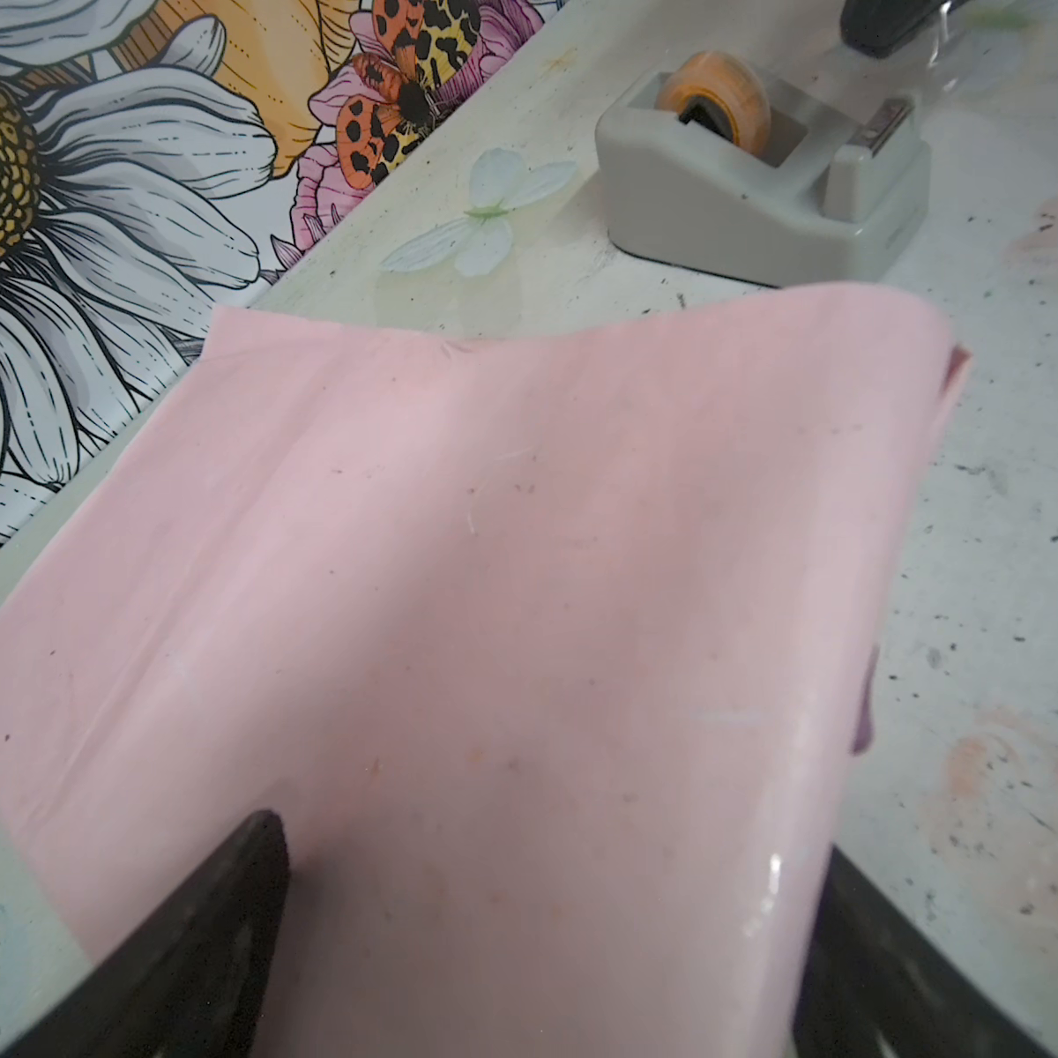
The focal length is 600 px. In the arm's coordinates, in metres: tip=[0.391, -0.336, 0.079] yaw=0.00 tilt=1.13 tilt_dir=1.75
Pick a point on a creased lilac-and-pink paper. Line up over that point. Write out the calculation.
Creased lilac-and-pink paper: pixel (470, 604)
Where the gripper would land: (523, 853)
Gap right in the picture ≈ -0.004 m
Gap up in the picture ≈ 0.035 m
Picture right, in the arm's axes = (cos(yaw), sin(yaw)) = (cos(0.00), sin(0.00)) = (1.000, 0.000)
Picture up, in the arm's axes = (-sin(yaw), cos(yaw)) = (0.000, 1.000)
Move = gap right × picture right + gap up × picture up = -0.004 × (1.000, 0.000) + 0.035 × (0.000, 1.000) = (-0.004, 0.035) m
Target = tip + move = (0.391, -0.336) + (-0.004, 0.035) = (0.387, -0.301) m
Distance to move = √((-0.004)² + 0.035²) = 0.035 m
Lined up to begin with (within 0.02 m)? 0.035 ≥ 0.02, so no
